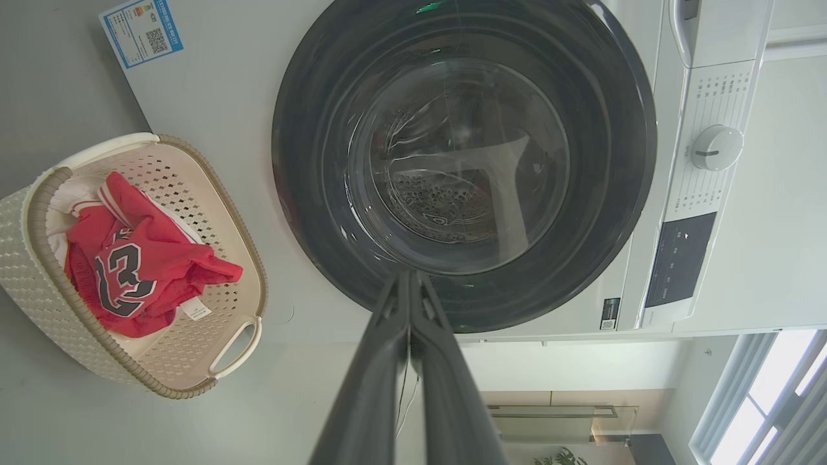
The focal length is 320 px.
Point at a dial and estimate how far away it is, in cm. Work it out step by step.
Pixel: (719, 143)
Endpoints: (694, 143), (740, 152)
Apparent span = √((740 − 694)² + (152 − 143)²) = 47 px
Real span ≈ 5.2 cm
Distance = focal length × real span / apparent span = 320 × 5.2 / 47 = 35.4 cm
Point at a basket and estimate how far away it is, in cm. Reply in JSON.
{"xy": [168, 360], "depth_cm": 40.7}
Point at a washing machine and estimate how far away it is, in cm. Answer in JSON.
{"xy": [489, 143], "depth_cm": 42.6}
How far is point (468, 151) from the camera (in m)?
0.44
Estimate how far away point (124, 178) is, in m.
0.34
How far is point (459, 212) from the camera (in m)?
0.47
